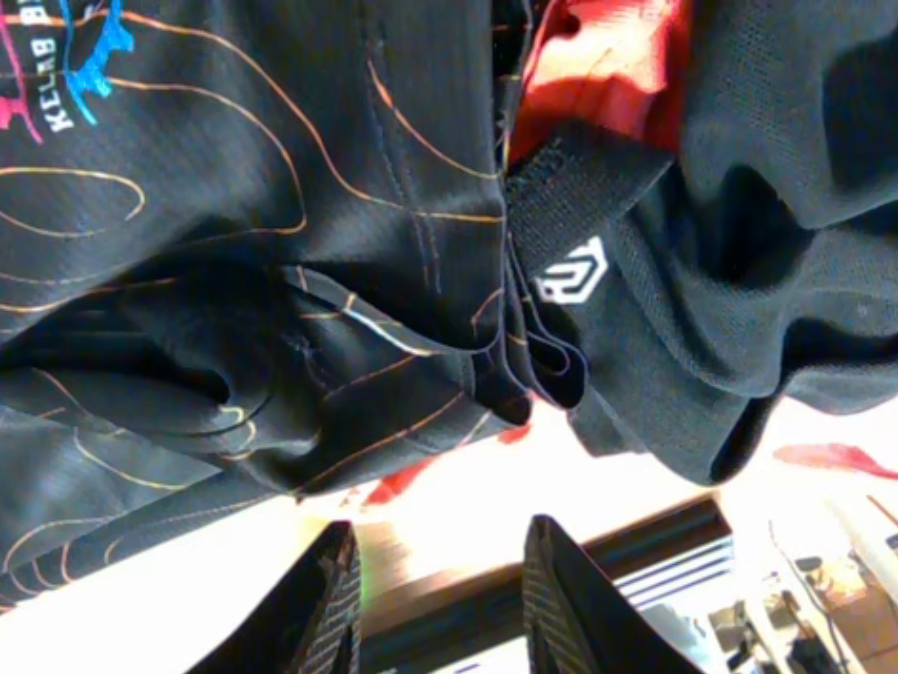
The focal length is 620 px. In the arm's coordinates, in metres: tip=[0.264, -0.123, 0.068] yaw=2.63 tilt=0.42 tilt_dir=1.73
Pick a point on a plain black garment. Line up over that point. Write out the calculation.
Plain black garment: pixel (830, 248)
Going straight down, the gripper lands at: (361, 299)
Error right in the image: about 0.098 m
Error up in the image: about 0.015 m
Image right, in the arm's axes = (cos(yaw), sin(yaw)) = (cos(2.63), sin(2.63)) = (-0.872, 0.490)
Image up, in the arm's axes = (-sin(yaw), cos(yaw)) = (-0.490, -0.872)
Move = error right * image right + error up * image up = 0.098 * (-0.872, 0.490) + 0.015 * (-0.490, -0.872) = (-0.093, 0.035) m
Target = tip + move = (0.264, -0.123) + (-0.093, 0.035) = (0.171, -0.088) m
Distance to move = sqrt((-0.093)^2 + 0.035^2) = 0.099 m
Lined up to begin with (within 0.02 m)? 0.099 >= 0.02, so no
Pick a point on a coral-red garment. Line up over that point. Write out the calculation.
Coral-red garment: pixel (609, 50)
Going straight down, the gripper lands at: (361, 299)
Error right in the image: about 0.052 m
Error up in the image: about 0.051 m
Image right, in the arm's axes = (cos(yaw), sin(yaw)) = (cos(2.63), sin(2.63)) = (-0.872, 0.490)
Image up, in the arm's axes = (-sin(yaw), cos(yaw)) = (-0.490, -0.872)
Move = error right * image right + error up * image up = 0.052 * (-0.872, 0.490) + 0.051 * (-0.490, -0.872) = (-0.070, -0.019) m
Target = tip + move = (0.264, -0.123) + (-0.070, -0.019) = (0.194, -0.142) m
Distance to move = sqrt((-0.070)^2 + (-0.019)^2) = 0.073 m
Lined up to begin with (within 0.02 m)? 0.073 >= 0.02, so no
